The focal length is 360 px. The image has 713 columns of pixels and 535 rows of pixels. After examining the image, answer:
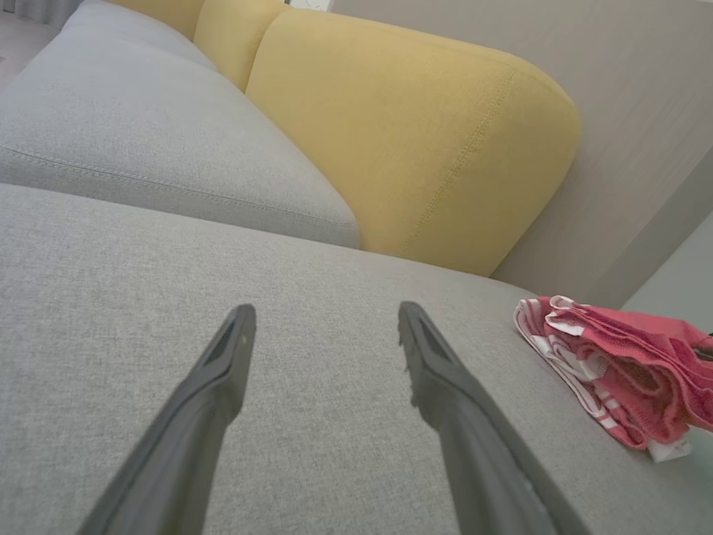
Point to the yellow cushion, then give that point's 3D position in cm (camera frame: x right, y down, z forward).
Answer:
[414, 134], at (9.9, -23.2, 65.4)

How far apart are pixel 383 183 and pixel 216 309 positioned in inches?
20.94

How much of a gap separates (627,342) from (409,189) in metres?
0.411

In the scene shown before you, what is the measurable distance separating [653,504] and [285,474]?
11.02 inches

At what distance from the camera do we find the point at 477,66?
23.83 inches

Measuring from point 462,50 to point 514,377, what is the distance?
1.882 ft

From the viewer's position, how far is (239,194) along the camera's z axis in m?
0.500

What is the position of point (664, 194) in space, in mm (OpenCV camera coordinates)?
(515, -122, 641)

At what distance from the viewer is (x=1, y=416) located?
0.113 m

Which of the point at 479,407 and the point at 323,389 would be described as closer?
the point at 479,407

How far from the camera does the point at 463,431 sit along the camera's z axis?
0.225 feet

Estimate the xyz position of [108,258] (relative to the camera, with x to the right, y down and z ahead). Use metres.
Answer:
(-0.154, -0.006, 0.211)

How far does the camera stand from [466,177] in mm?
610

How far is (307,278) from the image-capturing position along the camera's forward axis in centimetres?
29.8

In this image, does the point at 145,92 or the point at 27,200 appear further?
the point at 145,92

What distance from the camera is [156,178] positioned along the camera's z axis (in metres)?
0.433

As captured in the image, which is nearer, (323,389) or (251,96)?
(323,389)

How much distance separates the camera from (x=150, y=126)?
48.7cm
